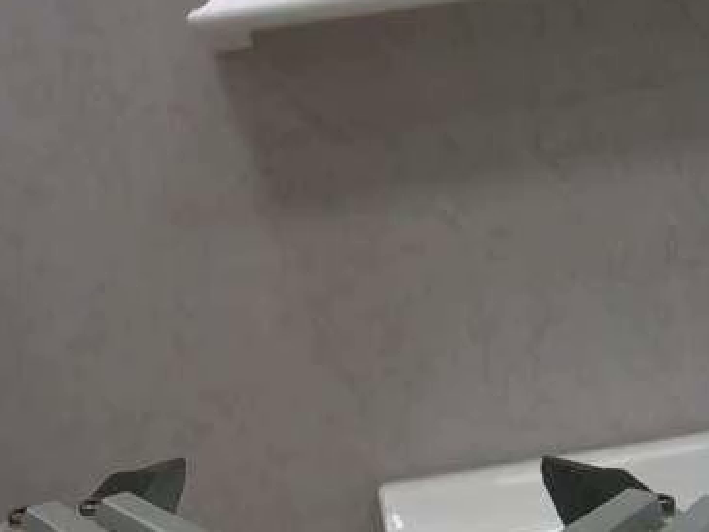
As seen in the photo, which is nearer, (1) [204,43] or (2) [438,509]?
(1) [204,43]

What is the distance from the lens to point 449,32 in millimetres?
585

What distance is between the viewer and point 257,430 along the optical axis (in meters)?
0.63

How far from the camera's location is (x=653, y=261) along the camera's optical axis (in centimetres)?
63.1

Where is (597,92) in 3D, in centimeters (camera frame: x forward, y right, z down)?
(60.3, 18.7, -13.4)

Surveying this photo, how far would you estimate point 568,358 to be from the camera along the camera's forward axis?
0.64m

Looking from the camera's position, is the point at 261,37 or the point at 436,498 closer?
the point at 261,37

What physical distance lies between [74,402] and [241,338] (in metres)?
0.15

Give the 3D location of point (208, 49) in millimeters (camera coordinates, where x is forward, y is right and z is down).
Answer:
(573, -109, -161)

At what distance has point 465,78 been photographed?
1.943 feet

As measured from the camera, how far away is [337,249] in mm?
607

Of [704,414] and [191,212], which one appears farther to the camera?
[704,414]

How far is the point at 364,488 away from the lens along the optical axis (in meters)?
0.65

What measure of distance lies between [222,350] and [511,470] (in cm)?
26.1

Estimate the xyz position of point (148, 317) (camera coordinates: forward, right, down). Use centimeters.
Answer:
(60.4, -16.4, 4.1)

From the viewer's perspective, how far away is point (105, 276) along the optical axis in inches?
23.47

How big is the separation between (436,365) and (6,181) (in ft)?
1.21

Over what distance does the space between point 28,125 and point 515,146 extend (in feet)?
1.22

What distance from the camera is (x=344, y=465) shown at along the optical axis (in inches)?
25.19

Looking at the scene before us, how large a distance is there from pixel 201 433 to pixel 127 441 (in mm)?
62

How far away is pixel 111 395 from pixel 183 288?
0.11 m
